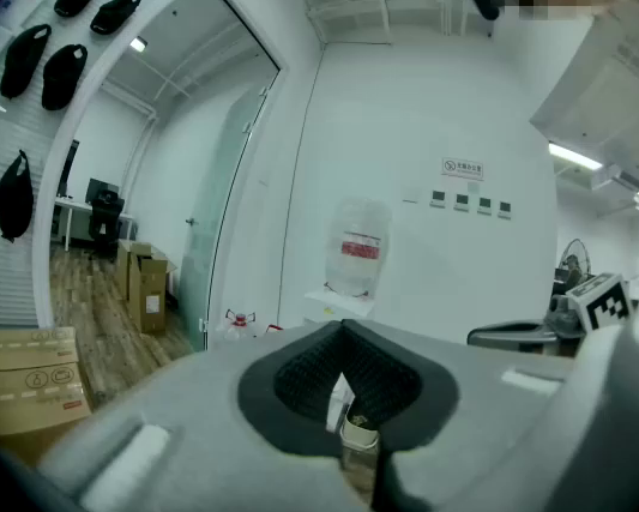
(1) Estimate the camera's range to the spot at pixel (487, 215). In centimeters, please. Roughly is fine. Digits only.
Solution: 71
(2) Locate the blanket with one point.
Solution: Can't see any blanket.
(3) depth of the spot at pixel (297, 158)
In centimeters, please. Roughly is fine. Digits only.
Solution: 120
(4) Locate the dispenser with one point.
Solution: (347, 297)
